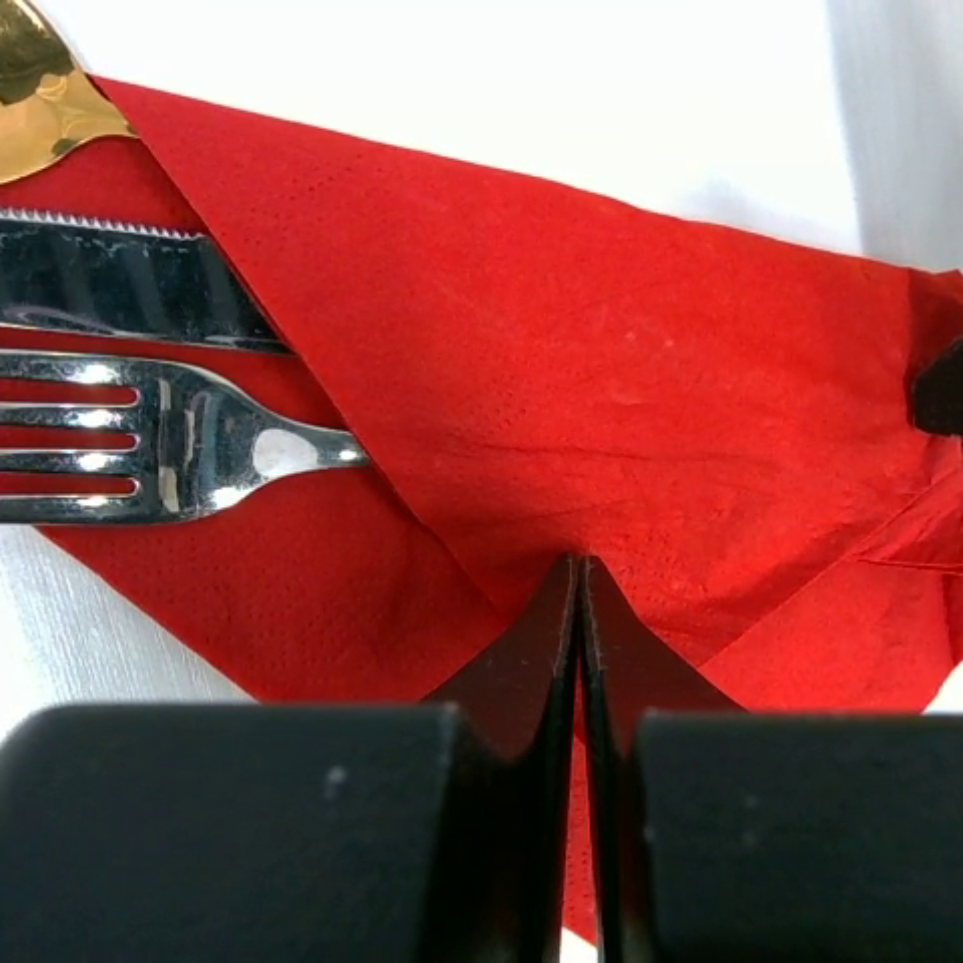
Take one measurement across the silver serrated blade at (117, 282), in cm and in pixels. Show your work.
Actual size ≈ 1.8 cm
Opposite edges: (111, 336), (124, 222)
Size in pixels = √((124 − 111)² + (336 − 222)²) = 115 px
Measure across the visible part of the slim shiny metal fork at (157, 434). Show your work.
Actual size ≈ 2.6 cm
Opposite edges: (155, 523), (159, 362)
Size in pixels = √((159 − 155)² + (523 − 362)²) = 161 px
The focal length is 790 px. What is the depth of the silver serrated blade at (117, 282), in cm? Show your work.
Depth = focal length × actual size ÷ size in pixels = 790 × 1.8 ÷ 115 = 12.4 cm
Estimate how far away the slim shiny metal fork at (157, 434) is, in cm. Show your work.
Depth = focal length × actual size ÷ size in pixels = 790 × 2.6 ÷ 161 = 12.8 cm
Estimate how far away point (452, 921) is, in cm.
3.9
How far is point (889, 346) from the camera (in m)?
0.173
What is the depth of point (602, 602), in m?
0.121
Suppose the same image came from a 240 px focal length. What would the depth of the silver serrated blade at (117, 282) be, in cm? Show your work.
Depth = focal length × actual size ÷ size in pixels = 240 × 1.8 ÷ 115 = 3.8 cm
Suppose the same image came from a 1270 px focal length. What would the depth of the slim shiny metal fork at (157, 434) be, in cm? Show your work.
Depth = focal length × actual size ÷ size in pixels = 1270 × 2.6 ÷ 161 = 20.5 cm
